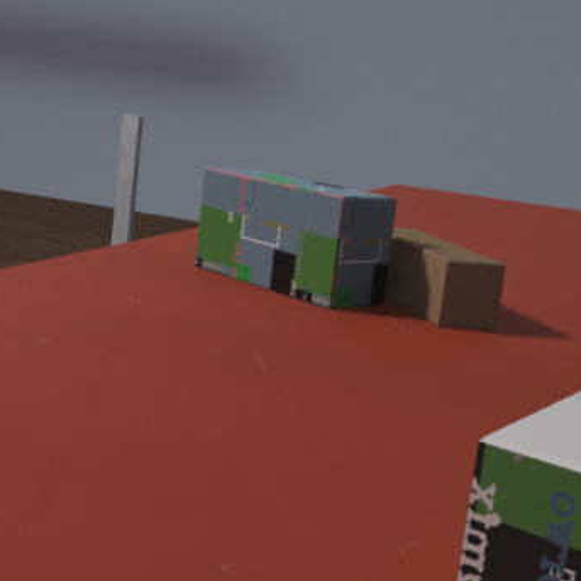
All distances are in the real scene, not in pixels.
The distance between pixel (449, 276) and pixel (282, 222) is 0.076m.
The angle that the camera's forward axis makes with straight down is 79°.
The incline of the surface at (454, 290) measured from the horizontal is 90°.
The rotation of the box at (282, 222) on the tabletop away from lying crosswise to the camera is 47°.
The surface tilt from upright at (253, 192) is 0°.
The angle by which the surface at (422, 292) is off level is 90°.
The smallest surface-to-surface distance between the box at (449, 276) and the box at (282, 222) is 0.009m.
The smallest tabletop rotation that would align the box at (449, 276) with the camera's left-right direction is 73°.
